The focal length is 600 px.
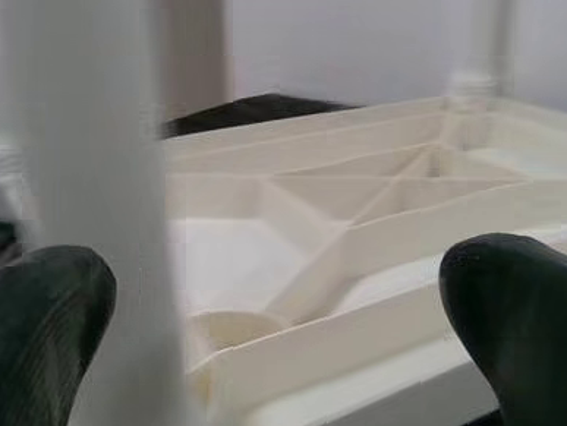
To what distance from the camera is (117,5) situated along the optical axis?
0.112 meters

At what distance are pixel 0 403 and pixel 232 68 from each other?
86.3 cm

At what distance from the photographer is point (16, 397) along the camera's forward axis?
0.205 ft

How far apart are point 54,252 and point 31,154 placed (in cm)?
3.1

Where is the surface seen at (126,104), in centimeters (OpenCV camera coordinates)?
(-3.2, -2.2, 11.7)

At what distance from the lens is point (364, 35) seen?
77.7 centimetres

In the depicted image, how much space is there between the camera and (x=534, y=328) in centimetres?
8.1

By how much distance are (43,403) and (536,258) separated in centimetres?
6.8

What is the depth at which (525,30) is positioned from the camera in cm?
63.3

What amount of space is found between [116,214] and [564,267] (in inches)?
3.20

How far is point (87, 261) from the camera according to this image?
0.300ft

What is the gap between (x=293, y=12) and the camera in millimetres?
824

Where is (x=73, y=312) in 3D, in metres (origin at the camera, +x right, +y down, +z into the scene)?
(-0.029, 0.014, 0.079)

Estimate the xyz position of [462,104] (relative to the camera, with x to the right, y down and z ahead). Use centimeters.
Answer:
(19.0, -11.6, 65.5)

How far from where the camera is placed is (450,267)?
0.105m

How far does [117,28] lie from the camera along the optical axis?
113 millimetres
